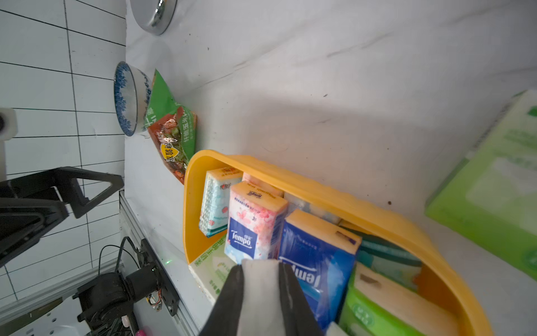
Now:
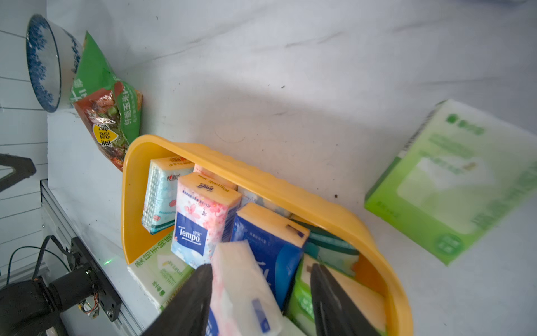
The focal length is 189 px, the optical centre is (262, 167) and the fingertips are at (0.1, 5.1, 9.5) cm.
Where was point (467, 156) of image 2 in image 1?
out of view
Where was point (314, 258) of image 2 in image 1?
[368, 268]
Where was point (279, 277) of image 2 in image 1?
[331, 284]
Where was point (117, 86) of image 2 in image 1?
[179, 110]
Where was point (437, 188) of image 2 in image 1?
[520, 192]
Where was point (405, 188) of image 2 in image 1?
[476, 193]
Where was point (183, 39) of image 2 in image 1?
[230, 63]
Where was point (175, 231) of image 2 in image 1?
[228, 235]
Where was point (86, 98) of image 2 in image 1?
[156, 123]
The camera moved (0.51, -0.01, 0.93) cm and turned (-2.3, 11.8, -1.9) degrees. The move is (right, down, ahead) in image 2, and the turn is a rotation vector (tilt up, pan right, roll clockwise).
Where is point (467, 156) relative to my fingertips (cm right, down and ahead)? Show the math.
Match in image 1: out of view, so can't triangulate
Depth ≈ 9.6 cm
Right of the camera = (x - centre x) × depth / focal length = (467 - 262) × 9.6 / 189 = 10.4 cm
Down from the camera = (y - centre y) × depth / focal length = (156 - 167) × 9.6 / 189 = -0.6 cm
From the fingertips = (right, down, depth) - fingertips = (10.4, -0.6, 9.6) - (0.1, 5.1, 9.5) = (10.3, -5.7, 0.1) cm
Would the fingertips close on that exact spot? no
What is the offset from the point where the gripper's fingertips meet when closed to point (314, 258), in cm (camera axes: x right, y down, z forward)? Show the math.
Match in image 1: (368, 268)
Lens distortion: small
Without the rotation = (368, 268) rotated by (2.3, -11.8, 1.9) degrees = (317, 253)
Parallax in y = 253 - 258 = -5 px, too small to triangulate
Depth ≈ 13.1 cm
Right of the camera ≈ 3.7 cm
Down from the camera ≈ 5.9 cm
From the fingertips = (right, down, depth) - fingertips = (3.7, 5.9, 13.1) - (0.1, 5.1, 9.5) = (3.6, 0.8, 3.6) cm
Would the fingertips close on that exact spot? no
